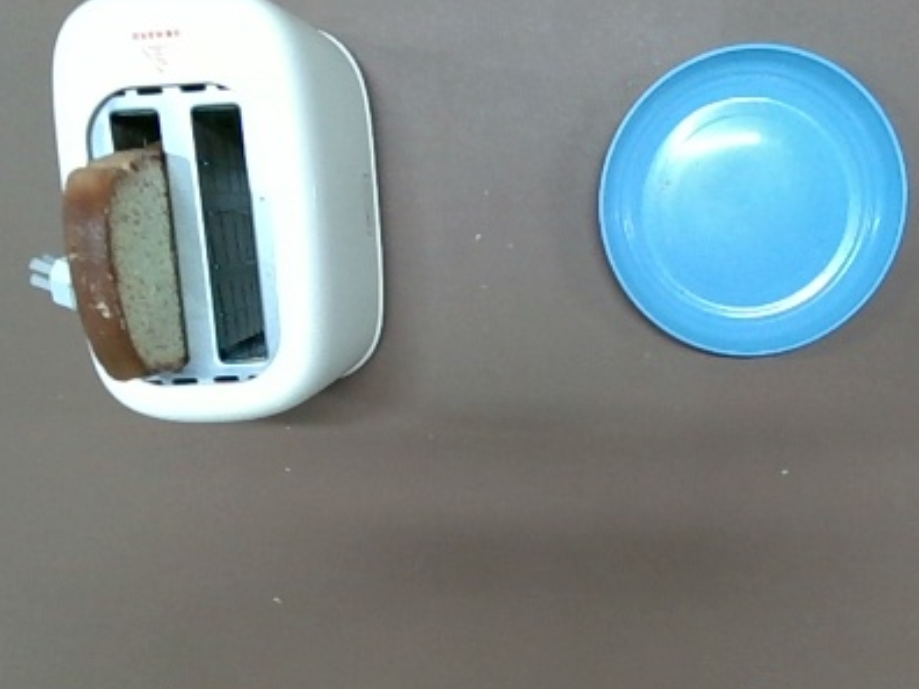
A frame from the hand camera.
<question>The blue plate at pixel (x=755, y=179): how wide?</question>
<answer>Close to 19.6 centimeters.</answer>
<question>Depth estimate for the blue plate at pixel (x=755, y=179), please.</question>
<answer>It's 59.1 centimeters away.</answer>
<question>Calculate the distance from the white toaster at pixel (x=203, y=70) to the bread slice at pixel (x=117, y=198).</question>
<answer>8.5 centimeters or so.</answer>
<question>distance camera the white toaster at pixel (x=203, y=70)</question>
<answer>It's roughly 43.6 centimeters from the lens.</answer>
